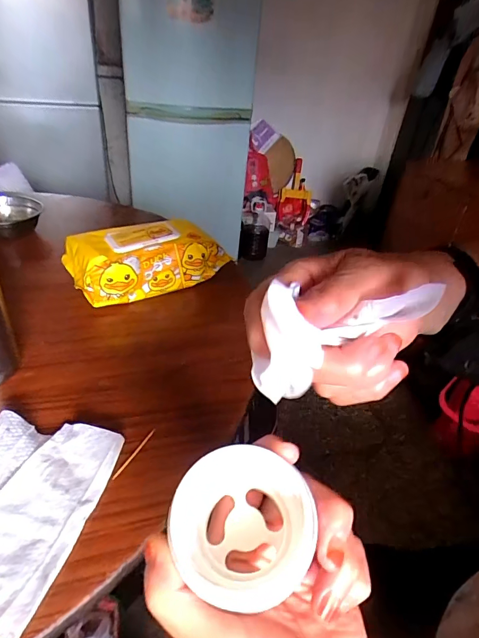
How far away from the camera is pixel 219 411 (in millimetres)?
392

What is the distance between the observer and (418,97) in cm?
182.6

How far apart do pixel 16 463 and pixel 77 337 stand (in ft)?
0.568

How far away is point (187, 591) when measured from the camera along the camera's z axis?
0.163 m

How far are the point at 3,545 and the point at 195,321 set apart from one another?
30.3 centimetres

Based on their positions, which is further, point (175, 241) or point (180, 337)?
point (175, 241)

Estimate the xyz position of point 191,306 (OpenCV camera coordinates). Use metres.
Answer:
(-0.066, -0.017, 0.540)

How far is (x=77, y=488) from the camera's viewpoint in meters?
0.307

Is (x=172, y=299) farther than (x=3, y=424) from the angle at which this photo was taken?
Yes

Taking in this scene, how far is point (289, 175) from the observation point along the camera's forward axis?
8.058ft

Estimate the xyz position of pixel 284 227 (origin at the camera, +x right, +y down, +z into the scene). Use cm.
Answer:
(27.9, -55.9, 240.4)

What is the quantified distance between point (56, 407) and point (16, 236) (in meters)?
0.393

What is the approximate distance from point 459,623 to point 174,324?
1.372ft

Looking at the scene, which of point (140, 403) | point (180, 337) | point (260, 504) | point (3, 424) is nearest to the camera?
point (260, 504)

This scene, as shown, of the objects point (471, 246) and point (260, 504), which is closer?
point (260, 504)

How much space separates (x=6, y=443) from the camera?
320mm

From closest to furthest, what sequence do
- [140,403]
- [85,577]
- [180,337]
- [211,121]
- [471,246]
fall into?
[85,577], [140,403], [180,337], [471,246], [211,121]

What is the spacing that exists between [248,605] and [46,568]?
0.174 metres

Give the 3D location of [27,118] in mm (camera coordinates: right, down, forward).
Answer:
(-996, -941, 1839)

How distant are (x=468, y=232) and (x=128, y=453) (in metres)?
1.283

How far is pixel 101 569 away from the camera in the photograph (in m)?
0.267

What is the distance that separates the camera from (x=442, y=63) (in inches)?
70.16

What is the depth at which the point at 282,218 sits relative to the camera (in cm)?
251.0
